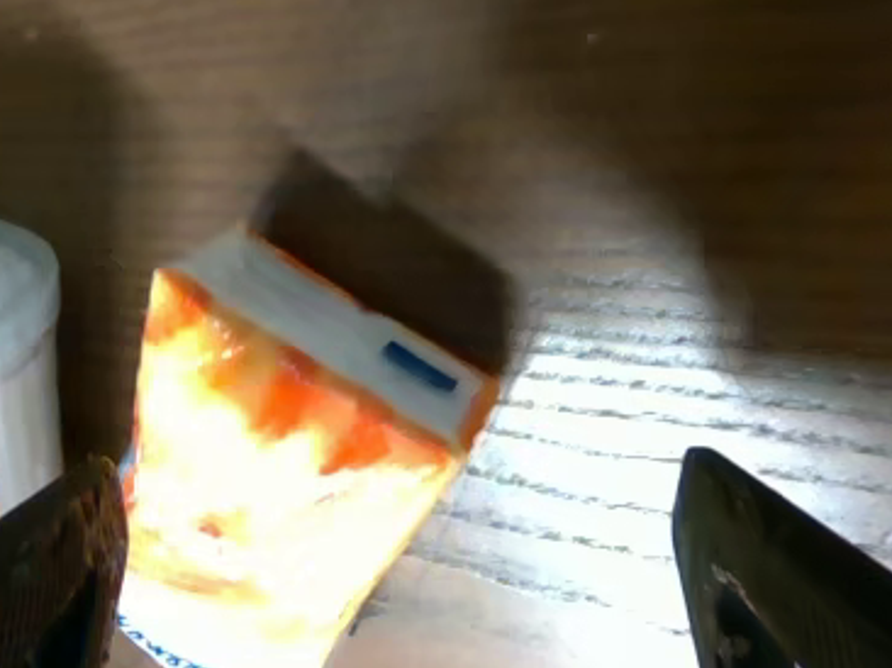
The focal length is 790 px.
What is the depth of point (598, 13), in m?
0.107
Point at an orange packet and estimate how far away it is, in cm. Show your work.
Position in the image: (308, 413)
Opposite edges: (135, 407), (391, 560)
Apparent span = √((391 - 135)² + (560 - 407)²) = 298 px
Physical span ≈ 4.3 cm
Distance from the camera = focal length · physical span / apparent span = 790 · 4.3 / 298 = 11.4 cm
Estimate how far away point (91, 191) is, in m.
0.154
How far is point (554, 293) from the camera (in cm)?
11.9
